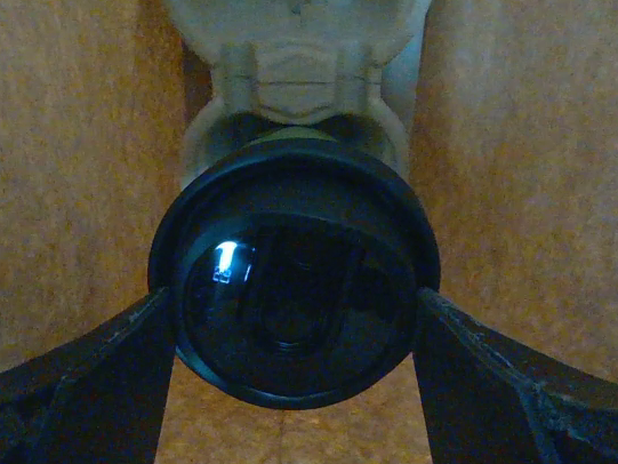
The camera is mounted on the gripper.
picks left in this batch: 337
Q1. What distance is the spot at (391, 247) from the camera at? Roughly is fine. Spell it out.
A1. thirteen centimetres

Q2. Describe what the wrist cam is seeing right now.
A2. A round, glossy black object with a raised rim sits in the middle of the view, with a bright reflection on its left side. Dark gripper fingers come in from the lower left and lower right, and a pale grey-beige molded part is behind it at the top. The background is a brown, wood-like surface and the lighting is dim.

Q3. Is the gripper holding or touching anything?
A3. Yes, its two fingers appear to be closed on the sides of a round, glossy black object.

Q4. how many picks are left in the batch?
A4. 337 picks

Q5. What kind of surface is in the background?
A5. A brown, wood-like surface.

